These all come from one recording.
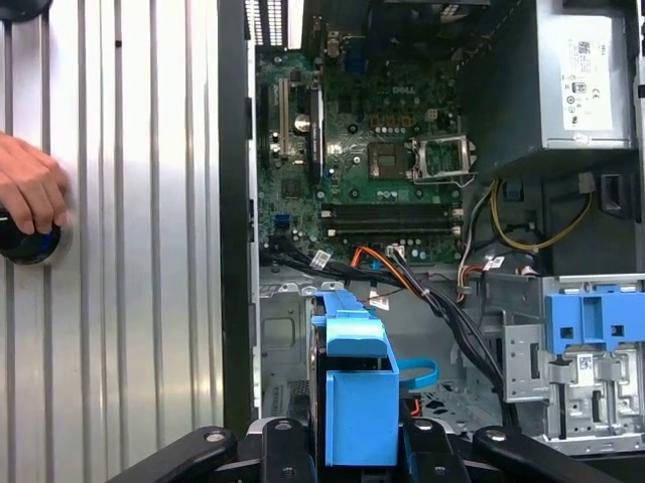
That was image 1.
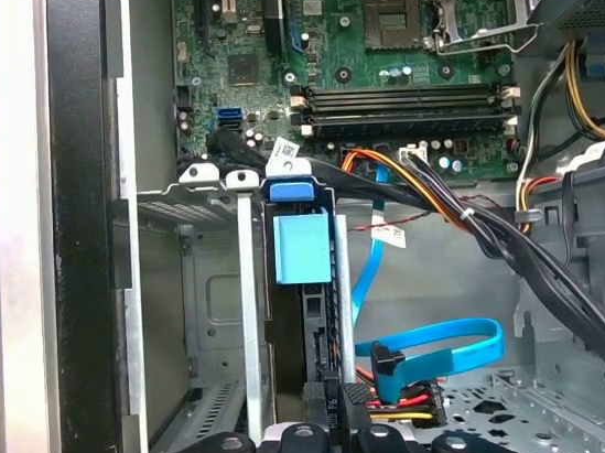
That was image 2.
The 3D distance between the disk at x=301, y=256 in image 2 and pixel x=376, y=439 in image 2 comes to 7.4cm.
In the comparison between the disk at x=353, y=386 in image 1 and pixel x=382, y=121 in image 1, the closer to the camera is the disk at x=353, y=386 in image 1.
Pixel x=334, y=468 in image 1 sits 11.0cm from the camera.
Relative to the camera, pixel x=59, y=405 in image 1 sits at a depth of 43.7cm.
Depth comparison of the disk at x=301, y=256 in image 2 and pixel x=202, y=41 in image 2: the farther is pixel x=202, y=41 in image 2.
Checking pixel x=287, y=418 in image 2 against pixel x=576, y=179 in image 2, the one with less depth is pixel x=287, y=418 in image 2.
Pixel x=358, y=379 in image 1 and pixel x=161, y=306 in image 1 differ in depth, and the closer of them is pixel x=358, y=379 in image 1.
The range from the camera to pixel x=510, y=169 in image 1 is 40.5cm.
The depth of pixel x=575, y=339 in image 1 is 30.7cm.
